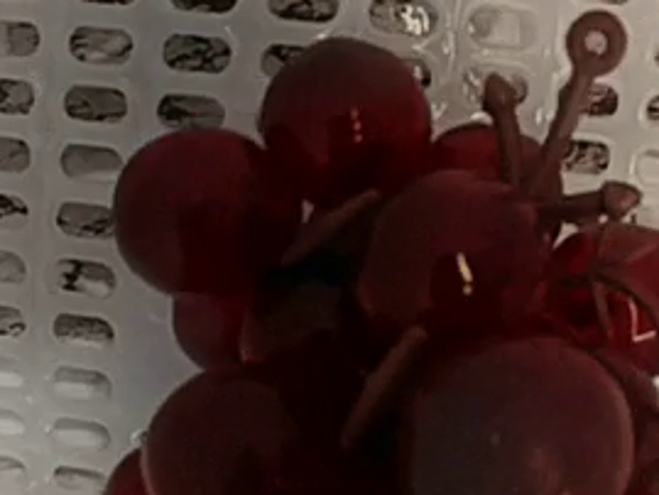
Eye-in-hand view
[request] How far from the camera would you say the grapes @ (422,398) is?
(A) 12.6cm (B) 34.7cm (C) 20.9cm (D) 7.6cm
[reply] D
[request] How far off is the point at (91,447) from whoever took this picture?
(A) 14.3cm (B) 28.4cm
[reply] A
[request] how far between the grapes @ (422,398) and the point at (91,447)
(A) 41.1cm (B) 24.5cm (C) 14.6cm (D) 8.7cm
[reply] D
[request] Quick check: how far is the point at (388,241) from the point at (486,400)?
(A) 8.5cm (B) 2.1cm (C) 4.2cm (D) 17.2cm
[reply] B
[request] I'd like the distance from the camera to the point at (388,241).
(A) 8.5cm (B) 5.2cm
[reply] A
